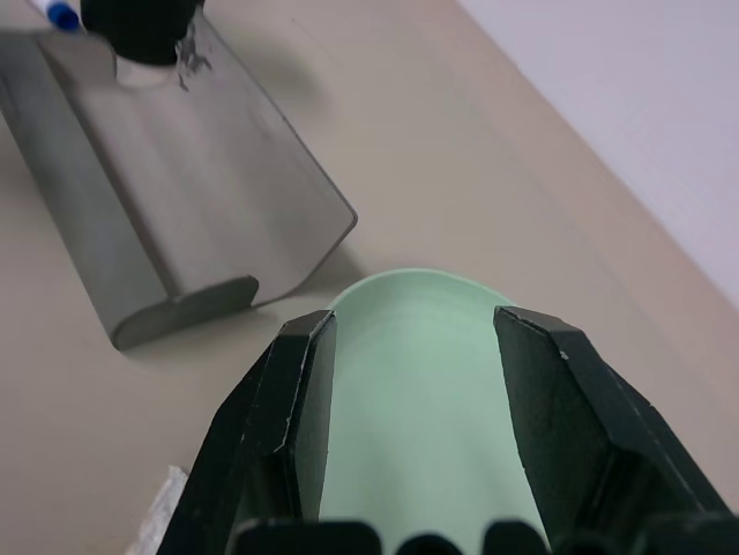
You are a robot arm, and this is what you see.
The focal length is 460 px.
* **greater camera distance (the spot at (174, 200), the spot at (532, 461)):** spot at (174, 200)
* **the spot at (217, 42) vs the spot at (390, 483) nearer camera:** spot at (390, 483)
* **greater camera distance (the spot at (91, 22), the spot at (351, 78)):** spot at (351, 78)
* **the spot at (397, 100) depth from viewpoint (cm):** 38.9
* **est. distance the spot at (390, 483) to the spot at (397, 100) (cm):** 31.4
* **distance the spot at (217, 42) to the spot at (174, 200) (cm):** 8.5
